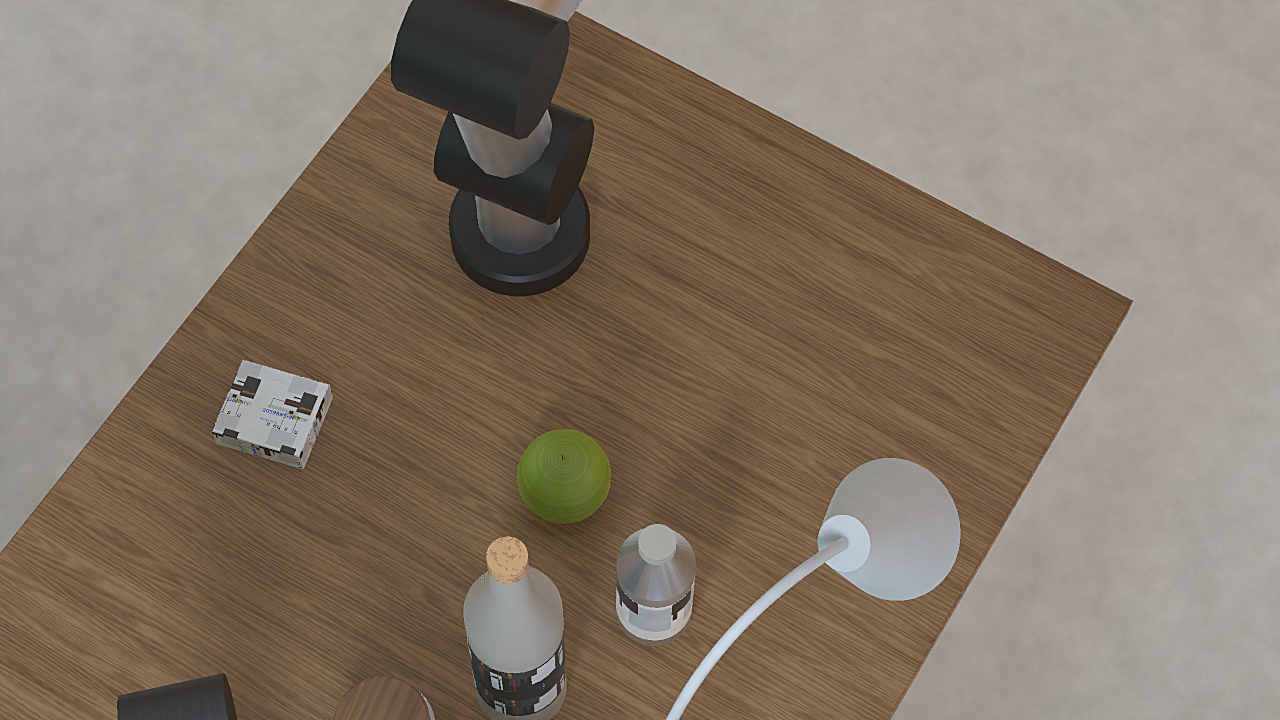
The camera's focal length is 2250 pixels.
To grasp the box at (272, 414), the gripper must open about 0.09 meters.
